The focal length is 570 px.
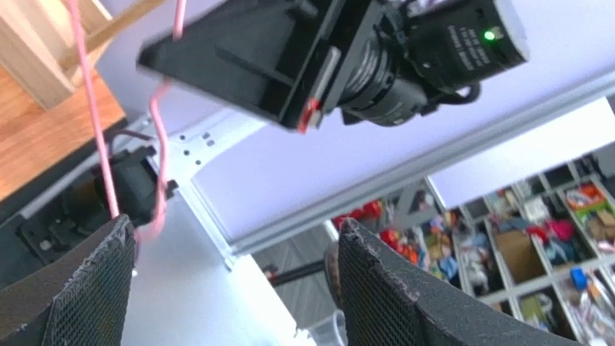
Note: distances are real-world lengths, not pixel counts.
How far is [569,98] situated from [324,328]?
59.4 cm

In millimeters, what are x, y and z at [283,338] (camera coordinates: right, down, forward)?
(-47, 311, 1076)

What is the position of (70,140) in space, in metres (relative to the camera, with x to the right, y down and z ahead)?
(-0.331, -0.046, 0.757)

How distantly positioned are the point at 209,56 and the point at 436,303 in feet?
0.691

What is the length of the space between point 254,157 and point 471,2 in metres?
0.655

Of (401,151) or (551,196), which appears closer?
(401,151)

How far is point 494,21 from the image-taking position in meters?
0.333

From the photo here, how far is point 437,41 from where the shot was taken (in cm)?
35.1

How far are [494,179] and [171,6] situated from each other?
3.429m

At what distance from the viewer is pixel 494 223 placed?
583.0 cm

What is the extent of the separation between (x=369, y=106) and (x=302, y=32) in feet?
0.285

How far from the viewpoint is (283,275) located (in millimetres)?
2228

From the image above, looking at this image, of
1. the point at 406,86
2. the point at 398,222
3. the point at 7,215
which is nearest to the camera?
the point at 406,86

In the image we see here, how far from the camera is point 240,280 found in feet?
3.349

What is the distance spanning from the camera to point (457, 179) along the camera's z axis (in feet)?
13.220

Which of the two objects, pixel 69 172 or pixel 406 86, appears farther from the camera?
pixel 69 172

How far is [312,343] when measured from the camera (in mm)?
1148

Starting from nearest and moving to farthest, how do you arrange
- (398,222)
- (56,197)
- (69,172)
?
1. (56,197)
2. (69,172)
3. (398,222)

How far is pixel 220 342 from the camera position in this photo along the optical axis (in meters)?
0.878

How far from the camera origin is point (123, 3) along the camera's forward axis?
0.893 meters

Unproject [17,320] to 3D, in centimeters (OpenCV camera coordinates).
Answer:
(-4.2, 2.2, 7.9)

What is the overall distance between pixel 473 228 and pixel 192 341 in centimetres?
540.1

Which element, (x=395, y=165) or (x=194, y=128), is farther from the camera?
(x=395, y=165)
